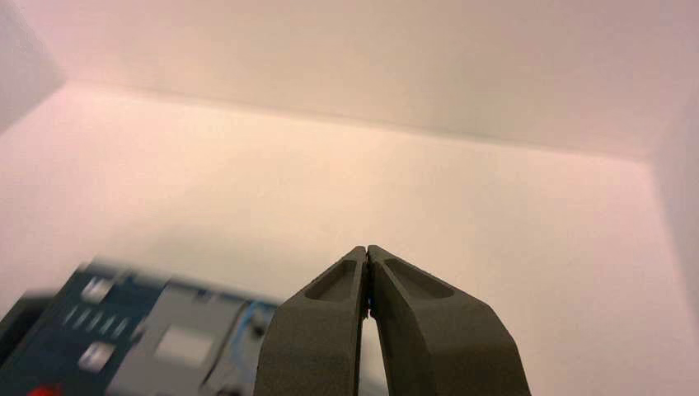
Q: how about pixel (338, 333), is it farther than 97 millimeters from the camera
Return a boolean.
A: false
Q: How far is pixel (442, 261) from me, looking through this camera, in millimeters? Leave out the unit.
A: 440
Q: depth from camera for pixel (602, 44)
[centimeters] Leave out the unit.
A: 42.4
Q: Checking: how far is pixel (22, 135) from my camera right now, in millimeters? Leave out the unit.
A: 649
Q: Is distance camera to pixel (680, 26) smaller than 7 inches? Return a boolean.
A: false
